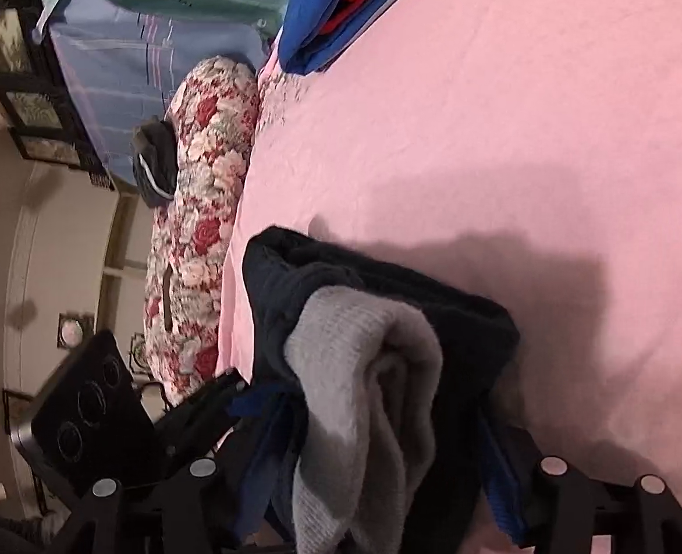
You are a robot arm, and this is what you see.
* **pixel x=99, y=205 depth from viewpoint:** 83 inches.
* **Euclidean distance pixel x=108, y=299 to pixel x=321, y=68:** 99 inches.
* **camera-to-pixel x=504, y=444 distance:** 3 inches.
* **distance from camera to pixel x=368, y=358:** 3 inches.
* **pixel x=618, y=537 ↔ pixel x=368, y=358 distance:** 3 inches.
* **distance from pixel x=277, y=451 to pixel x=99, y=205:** 107 inches.
